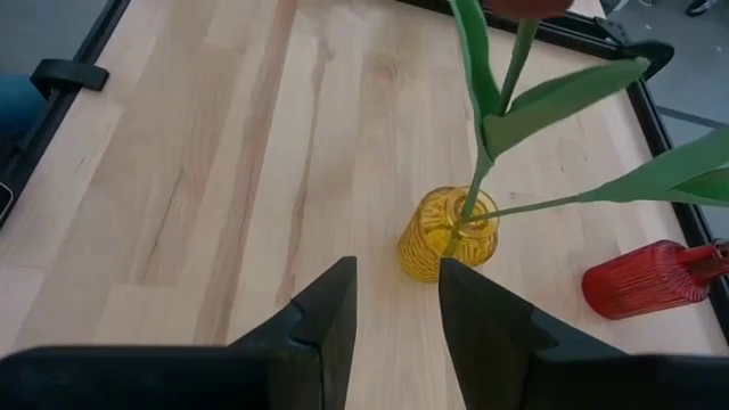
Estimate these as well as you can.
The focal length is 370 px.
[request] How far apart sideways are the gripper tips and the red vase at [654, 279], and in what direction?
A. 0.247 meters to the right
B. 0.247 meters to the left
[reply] A. 0.247 meters to the right
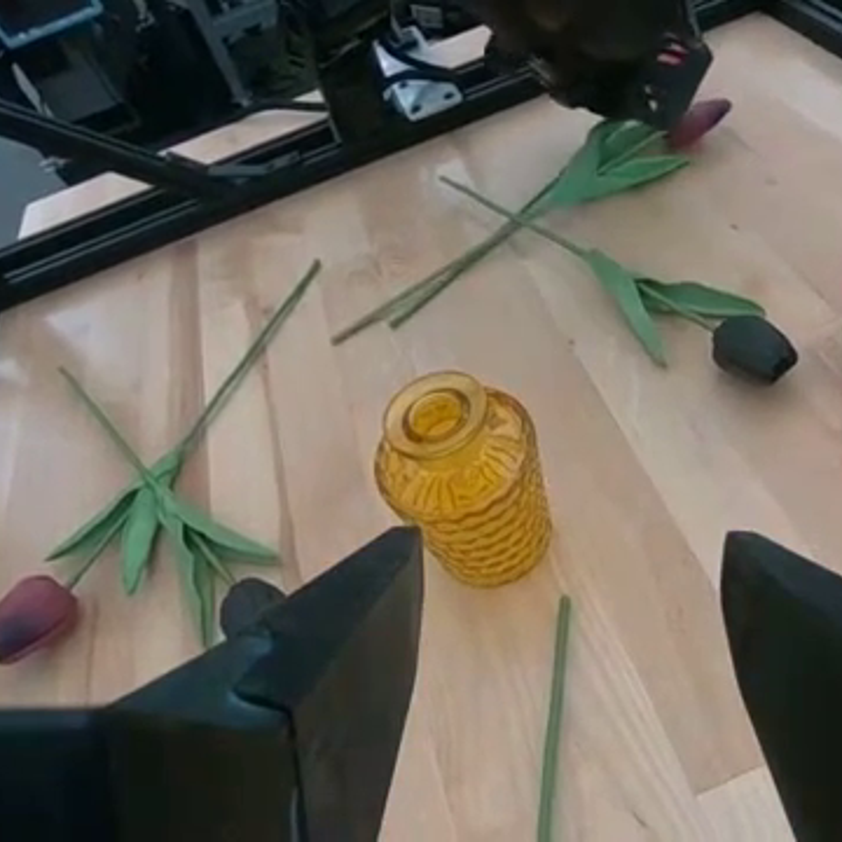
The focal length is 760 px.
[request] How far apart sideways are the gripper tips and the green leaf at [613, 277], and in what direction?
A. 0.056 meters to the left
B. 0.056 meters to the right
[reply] B. 0.056 meters to the right
